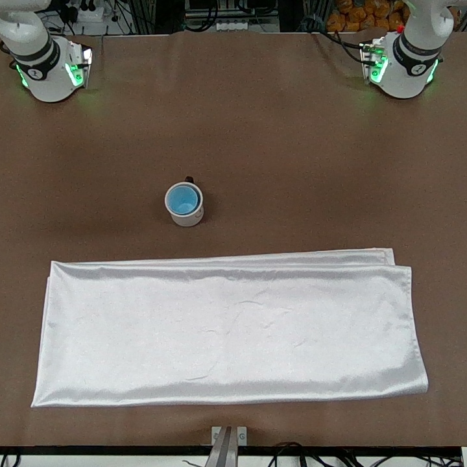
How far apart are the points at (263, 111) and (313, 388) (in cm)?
76.5
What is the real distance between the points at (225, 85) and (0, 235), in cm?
76.0
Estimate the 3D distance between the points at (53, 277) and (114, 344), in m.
0.23
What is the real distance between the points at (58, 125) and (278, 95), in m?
0.65
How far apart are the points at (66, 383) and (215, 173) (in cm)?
64.8
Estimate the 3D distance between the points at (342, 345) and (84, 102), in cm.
99.3
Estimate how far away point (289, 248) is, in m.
1.10
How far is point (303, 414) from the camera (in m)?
0.97
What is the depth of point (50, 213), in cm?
116.0
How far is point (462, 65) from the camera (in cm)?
129.0
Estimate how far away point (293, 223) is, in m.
1.13
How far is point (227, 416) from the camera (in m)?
0.96
